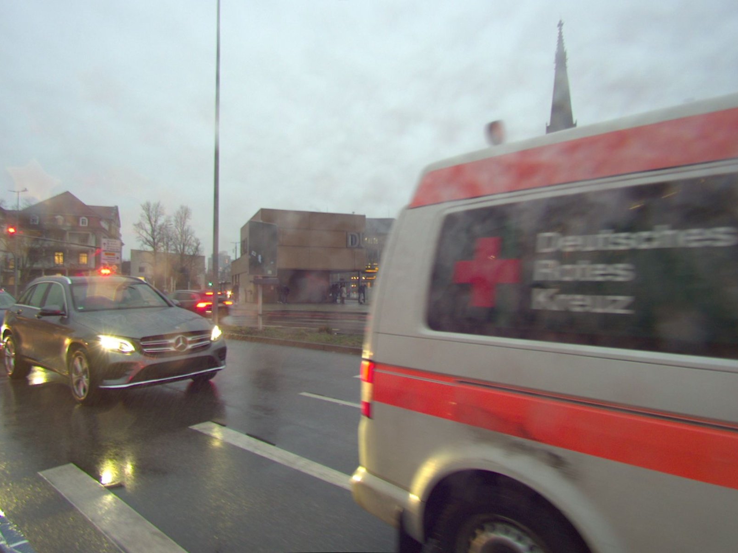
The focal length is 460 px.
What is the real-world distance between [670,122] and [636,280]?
556 millimetres

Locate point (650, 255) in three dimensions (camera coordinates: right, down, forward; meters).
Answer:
(0.90, -0.07, 1.53)

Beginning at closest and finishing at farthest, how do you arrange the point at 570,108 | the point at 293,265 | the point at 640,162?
1. the point at 640,162
2. the point at 570,108
3. the point at 293,265

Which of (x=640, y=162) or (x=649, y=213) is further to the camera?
(x=640, y=162)

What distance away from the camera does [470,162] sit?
214 cm

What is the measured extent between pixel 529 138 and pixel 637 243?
634 millimetres

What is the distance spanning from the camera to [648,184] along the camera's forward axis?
158cm

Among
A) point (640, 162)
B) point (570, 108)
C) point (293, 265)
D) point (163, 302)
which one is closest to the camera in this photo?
point (640, 162)

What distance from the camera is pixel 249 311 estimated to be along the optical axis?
3233cm

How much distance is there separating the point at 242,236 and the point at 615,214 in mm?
47148

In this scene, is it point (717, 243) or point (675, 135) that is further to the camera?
point (675, 135)

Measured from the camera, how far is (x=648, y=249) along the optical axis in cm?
153

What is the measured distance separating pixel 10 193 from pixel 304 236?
129 ft

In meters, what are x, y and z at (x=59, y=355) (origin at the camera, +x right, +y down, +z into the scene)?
(-4.15, 1.03, 5.95)

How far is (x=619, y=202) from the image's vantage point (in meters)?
1.59

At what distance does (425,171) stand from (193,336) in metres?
4.75

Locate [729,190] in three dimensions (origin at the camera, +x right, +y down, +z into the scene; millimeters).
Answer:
(1113, -261, 1484)

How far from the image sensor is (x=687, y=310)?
151 centimetres

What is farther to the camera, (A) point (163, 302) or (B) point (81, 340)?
(A) point (163, 302)

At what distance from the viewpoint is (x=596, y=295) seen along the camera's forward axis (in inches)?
59.8

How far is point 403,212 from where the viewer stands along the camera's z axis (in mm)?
2365

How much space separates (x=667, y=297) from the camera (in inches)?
59.9

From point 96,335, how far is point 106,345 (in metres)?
0.17
